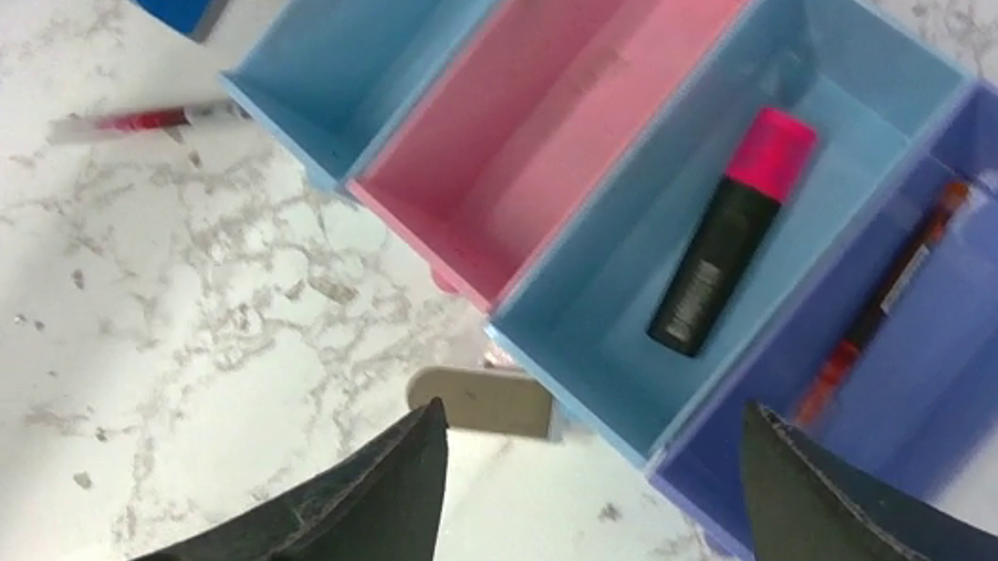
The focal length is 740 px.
- Work out how far the red cap near (770, 159) is from the camera's viewpoint. Reply in plain English.
- Around 29.5 centimeters.
- the red cap near (770, 159) how wide
Reply in plain English.
- About 2.6 centimeters.
